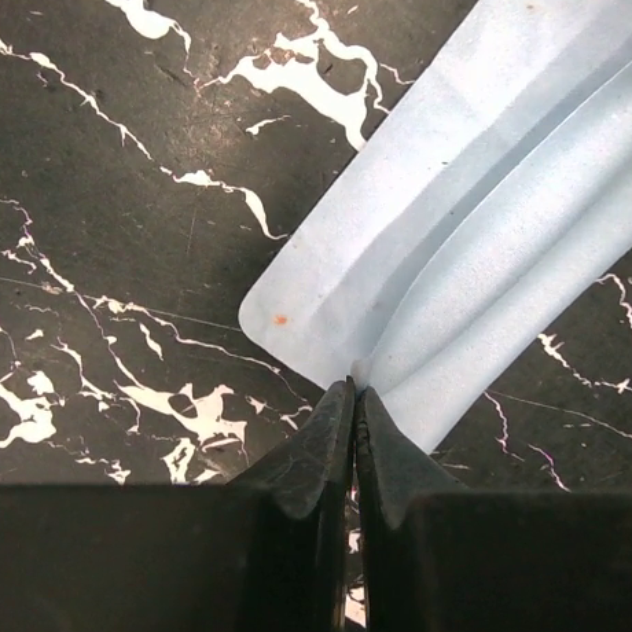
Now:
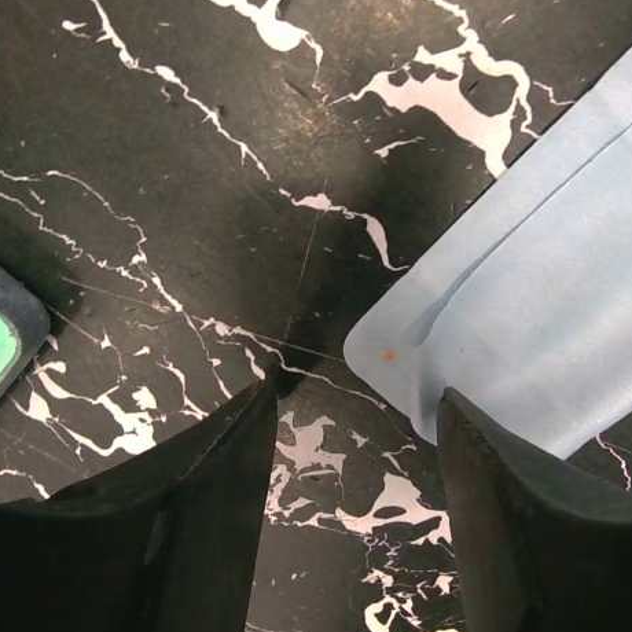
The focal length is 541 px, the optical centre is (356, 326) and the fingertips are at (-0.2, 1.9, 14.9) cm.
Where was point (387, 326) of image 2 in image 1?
[276, 292]
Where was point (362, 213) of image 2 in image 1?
[239, 187]
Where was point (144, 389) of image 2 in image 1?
[40, 373]
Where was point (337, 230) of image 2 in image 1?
[218, 203]
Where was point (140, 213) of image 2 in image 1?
[24, 196]
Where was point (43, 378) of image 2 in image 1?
out of view
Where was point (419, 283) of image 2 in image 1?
[302, 249]
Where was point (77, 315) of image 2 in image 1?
out of view
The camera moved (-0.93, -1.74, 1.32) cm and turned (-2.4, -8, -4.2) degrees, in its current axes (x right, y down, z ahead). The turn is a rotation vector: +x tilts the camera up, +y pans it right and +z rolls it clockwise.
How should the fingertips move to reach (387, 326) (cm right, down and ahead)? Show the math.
In image 1: (276, 292)
Lens distortion: small
With the camera's turn undone = (276, 292) rotated by (2.4, 8, 4.2) degrees = (355, 267)
Shift in y = 267 - 326 = -59 px
Pixels from centre = 267 - 326 = -59 px
Depth = (focal length × move down - pixels from centre × move ahead) / shift = (541 × (-1.74) - (-59) × 1.32) / (-59) = (-941.34 - (-77.88)) / (-59) = -863.46 / (-59) = 14.6 cm
Right of the camera = (x - centre x) × depth / focal length = (387 - 356) × 14.6 / 541 = 0.8 cm
Down from the camera = (y - centre y) × depth / focal length = (326 - 326) × 14.6 / 541 = 0.0 cm
From the fingertips = (right, down, depth) - fingertips = (0.8, 0.0, 14.6) - (-0.2, 1.9, 14.9) = (1.0, -1.9, -0.3) cm
Is that point where the fingertips would close? maybe
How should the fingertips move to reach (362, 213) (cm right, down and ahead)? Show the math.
In image 1: (239, 187)
Lens distortion: small
With the camera's turn undone = (239, 187) rotated by (2.4, 8, 4.2) degrees = (326, 160)
Shift in y = 160 - 213 = -53 px
Pixels from centre = 160 - 326 = -166 px
Depth = (focal length × move down - pixels from centre × move ahead) / shift = (541 × (-1.74) - (-166) × 1.32) / (-53) = (-941.34 - (-219.12)) / (-53) = -722.22 / (-53) = 13.6 cm
Right of the camera = (x - centre x) × depth / focal length = (362 - 356) × 13.6 / 541 = 0.2 cm
Down from the camera = (y - centre y) × depth / focal length = (213 - 326) × 13.6 / 541 = -2.8 cm
From the fingertips = (right, down, depth) - fingertips = (0.2, -2.8, 13.6) - (-0.2, 1.9, 14.9) = (0.4, -4.7, -1.3) cm
Is that point where the fingertips would close? no
